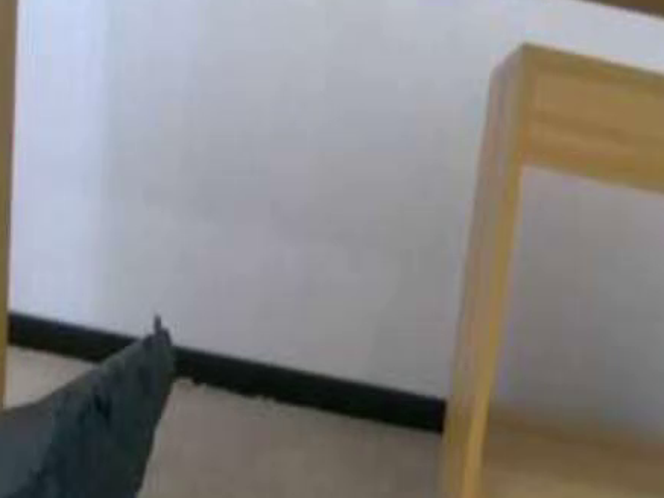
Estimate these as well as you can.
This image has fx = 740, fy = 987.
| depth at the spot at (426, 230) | 130.5 cm |
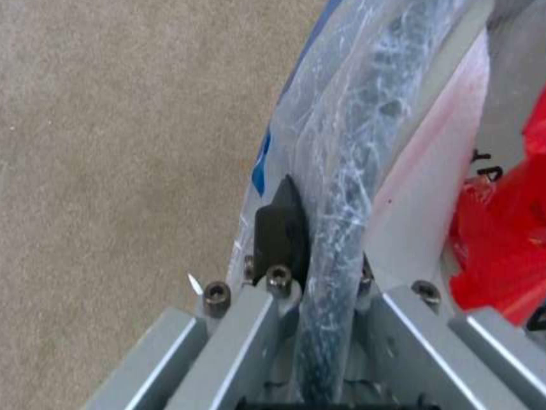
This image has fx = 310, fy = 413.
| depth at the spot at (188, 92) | 48.0 cm |
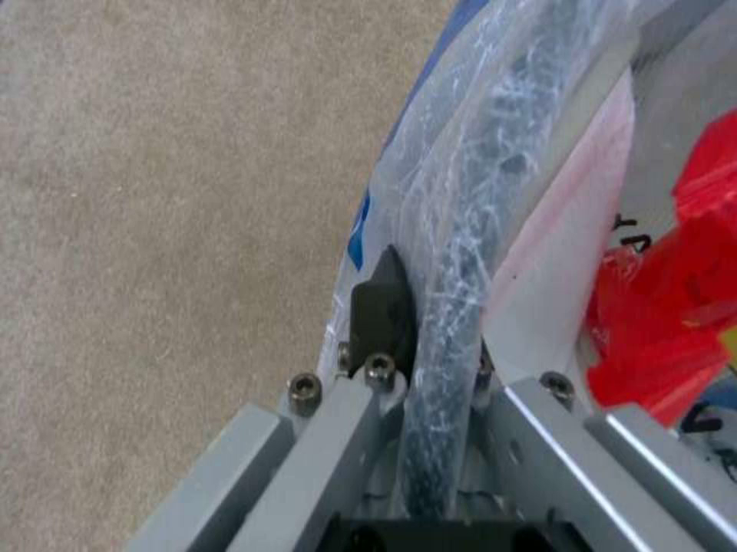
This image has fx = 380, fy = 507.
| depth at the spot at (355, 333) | 10.9 cm |
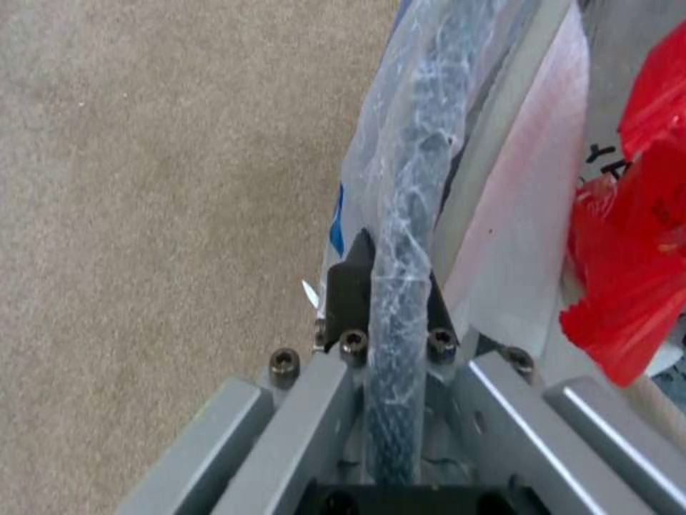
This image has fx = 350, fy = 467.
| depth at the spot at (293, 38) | 40.6 cm |
